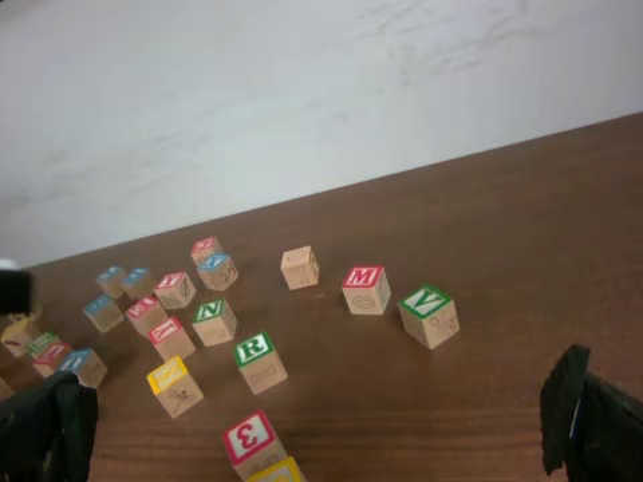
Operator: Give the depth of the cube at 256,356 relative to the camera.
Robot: Approx. 13.2in.
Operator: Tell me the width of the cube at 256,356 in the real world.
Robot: Approx. 1.2in.
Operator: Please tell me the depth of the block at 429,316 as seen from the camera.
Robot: Approx. 12.1in.
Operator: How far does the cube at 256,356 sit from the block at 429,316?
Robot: Approx. 5.2in.
